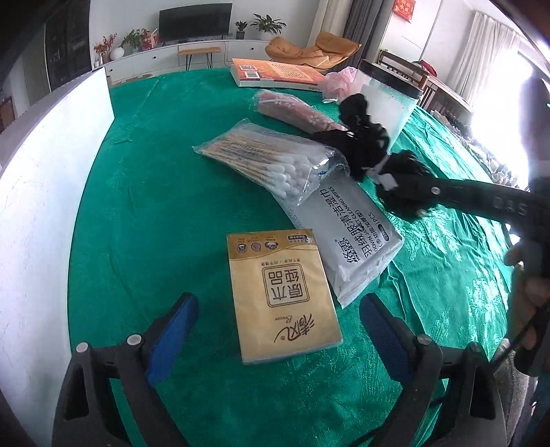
Is the white wipes pack near x=357, y=240 nearer than 300 mm to the camera or not?
Answer: yes
For this image, is the camera closer to the pink patterned pack near x=292, y=110 or not, when compared with the point at x=285, y=160?
Answer: no
From where the camera sits, does the yellow tissue pack near x=282, y=295 lie nearer than the orange book near x=275, y=72?
Answer: yes
